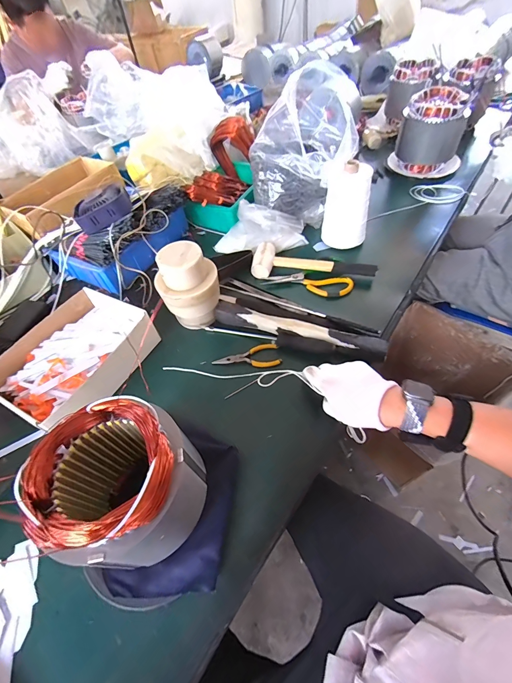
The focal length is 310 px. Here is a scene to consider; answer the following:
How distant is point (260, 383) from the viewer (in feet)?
1.742

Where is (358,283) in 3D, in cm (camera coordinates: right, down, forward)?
(22.2, -12.6, 66.6)

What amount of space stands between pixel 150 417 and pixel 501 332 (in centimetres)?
109.7

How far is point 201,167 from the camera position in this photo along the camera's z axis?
903 millimetres

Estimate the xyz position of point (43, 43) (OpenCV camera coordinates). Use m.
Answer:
(-1.011, -1.420, 1.470)

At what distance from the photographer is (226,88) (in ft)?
4.746

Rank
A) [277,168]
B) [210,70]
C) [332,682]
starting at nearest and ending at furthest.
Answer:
[332,682] < [277,168] < [210,70]

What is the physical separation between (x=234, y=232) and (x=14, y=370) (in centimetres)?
52.9

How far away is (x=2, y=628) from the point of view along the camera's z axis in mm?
361

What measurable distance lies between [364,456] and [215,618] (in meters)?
0.915

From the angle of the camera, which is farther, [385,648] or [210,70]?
[210,70]

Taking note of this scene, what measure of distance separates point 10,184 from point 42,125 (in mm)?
239

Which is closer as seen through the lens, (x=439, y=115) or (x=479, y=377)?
(x=439, y=115)

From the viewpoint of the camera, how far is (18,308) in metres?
0.668

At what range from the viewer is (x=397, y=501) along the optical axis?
3.568 feet

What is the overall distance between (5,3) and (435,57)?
181.2cm

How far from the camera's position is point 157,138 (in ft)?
2.714

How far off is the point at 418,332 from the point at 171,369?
88.2cm

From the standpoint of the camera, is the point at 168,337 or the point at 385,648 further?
the point at 168,337

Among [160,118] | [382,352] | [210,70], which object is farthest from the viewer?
[210,70]

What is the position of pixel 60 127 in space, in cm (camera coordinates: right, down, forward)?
(-71.1, -77.7, 112.3)

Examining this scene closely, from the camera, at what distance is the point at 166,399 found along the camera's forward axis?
20.45 inches

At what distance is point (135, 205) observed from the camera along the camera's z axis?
2.299ft
